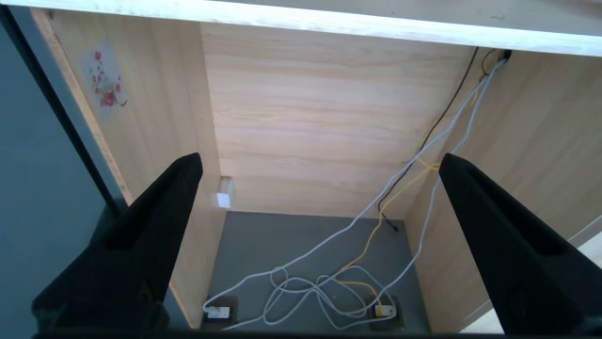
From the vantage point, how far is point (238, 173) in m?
1.06

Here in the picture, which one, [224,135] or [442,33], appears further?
[224,135]

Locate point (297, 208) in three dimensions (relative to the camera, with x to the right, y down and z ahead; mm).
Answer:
(-17, 108, 1197)

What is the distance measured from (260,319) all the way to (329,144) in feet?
1.91

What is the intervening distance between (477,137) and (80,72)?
0.85 m

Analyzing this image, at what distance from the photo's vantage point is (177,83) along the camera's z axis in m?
0.61

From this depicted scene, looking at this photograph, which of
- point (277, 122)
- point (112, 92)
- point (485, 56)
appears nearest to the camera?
point (112, 92)

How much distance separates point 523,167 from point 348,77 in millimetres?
445

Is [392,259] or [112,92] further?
[392,259]

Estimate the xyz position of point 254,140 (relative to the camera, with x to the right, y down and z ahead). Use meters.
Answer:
(-0.145, -0.119, 0.962)

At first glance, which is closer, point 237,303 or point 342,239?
point 237,303

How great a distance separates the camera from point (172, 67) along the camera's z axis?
58.4 centimetres

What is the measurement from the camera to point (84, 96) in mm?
348

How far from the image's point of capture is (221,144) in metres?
0.97

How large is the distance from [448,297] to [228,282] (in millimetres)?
678

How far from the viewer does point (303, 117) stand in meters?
0.91

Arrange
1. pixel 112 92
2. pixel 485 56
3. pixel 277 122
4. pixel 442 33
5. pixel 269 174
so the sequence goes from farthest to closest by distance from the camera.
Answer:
pixel 269 174 > pixel 277 122 > pixel 485 56 > pixel 112 92 > pixel 442 33

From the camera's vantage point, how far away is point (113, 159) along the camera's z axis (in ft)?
1.37

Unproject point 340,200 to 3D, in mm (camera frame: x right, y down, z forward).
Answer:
(141, 74, 1164)

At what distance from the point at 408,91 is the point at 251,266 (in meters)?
0.74

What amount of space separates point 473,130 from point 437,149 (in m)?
0.15

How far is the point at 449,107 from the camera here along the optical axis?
874 mm

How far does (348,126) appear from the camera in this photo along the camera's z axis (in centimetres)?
93.0
